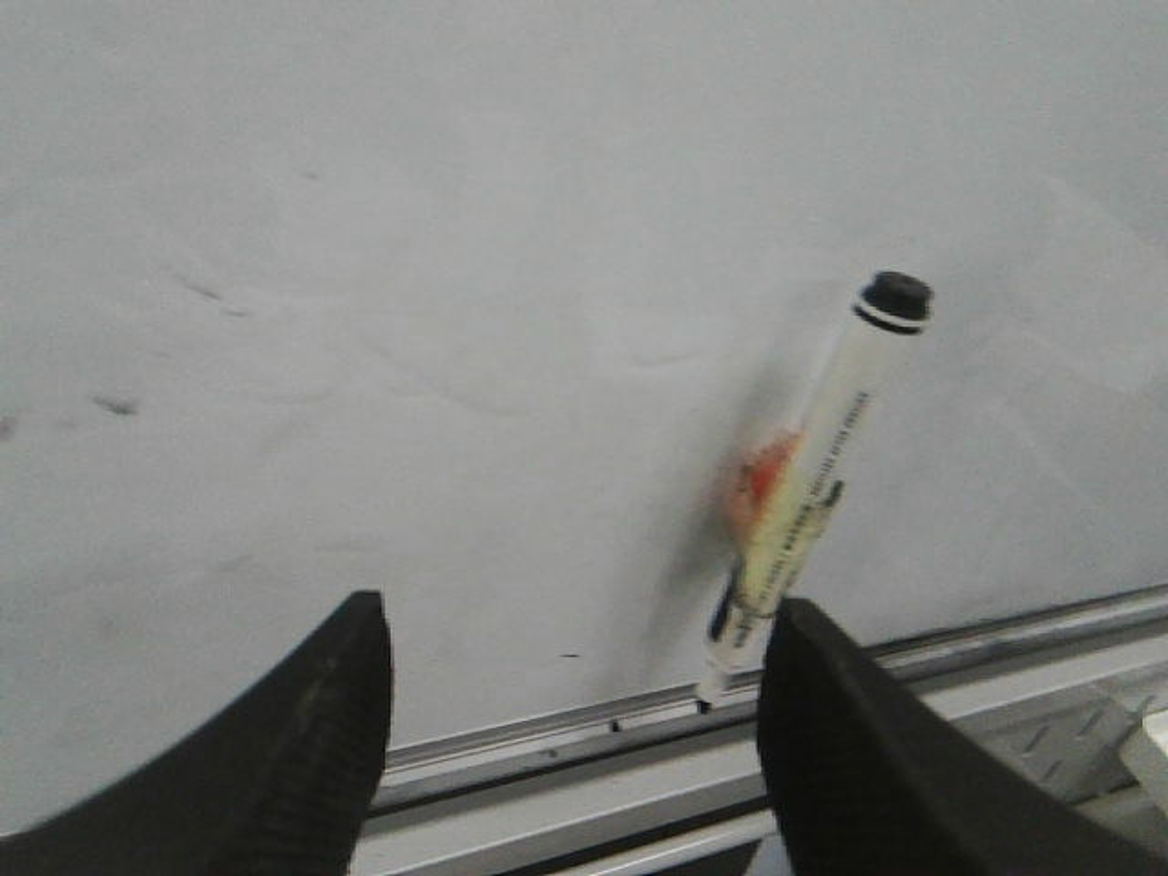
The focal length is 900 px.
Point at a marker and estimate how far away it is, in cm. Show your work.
Pixel: (889, 311)
Edges: (777, 476), (835, 505)
Apparent span = √((835 − 777)² + (505 − 476)²) = 65 px
Physical span ≈ 1.5 cm
Distance = focal length × physical span ÷ apparent span = 900 × 1.5 ÷ 65 = 20.8 cm
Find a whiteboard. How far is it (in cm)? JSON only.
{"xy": [420, 302], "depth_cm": 17.1}
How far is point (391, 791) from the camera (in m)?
0.251
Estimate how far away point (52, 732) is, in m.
0.196
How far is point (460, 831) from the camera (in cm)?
28.7
